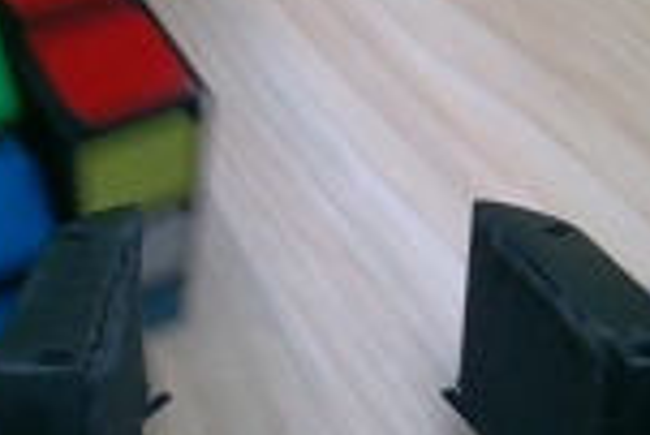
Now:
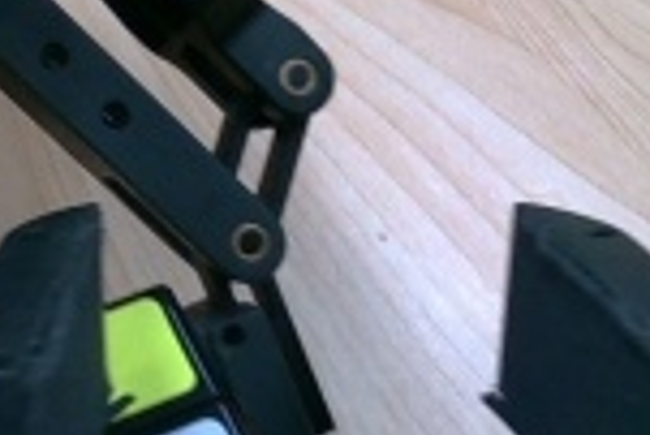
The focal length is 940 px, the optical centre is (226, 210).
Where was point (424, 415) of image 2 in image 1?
[256, 163]
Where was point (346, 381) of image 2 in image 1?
hidden
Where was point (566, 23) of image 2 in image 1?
out of view
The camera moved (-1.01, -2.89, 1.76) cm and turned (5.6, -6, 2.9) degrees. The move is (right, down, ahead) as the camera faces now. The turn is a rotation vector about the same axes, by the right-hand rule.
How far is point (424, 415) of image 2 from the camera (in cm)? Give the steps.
Same point in image 1: (256, 163)
Lens distortion: small
With the camera's turn undone = (256, 163) rotated by (-5.6, 6, -2.9) degrees = (355, 251)
Parallax in y = 251 - 415 = -164 px
Pixels from centre = 251 - 210 = 41 px
Depth = (focal length · move down - pixels from centre · move ahead) / parallax = (940 · (-2.89) - 41 · 1.76) / (-164) = (-2716.6 - 72.16) / (-164) = -2788.76 / (-164) = 17.0 cm
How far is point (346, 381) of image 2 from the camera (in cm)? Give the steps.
Same point in image 1: hidden, so can't triangulate
Depth by eye ≈ 17.3 cm
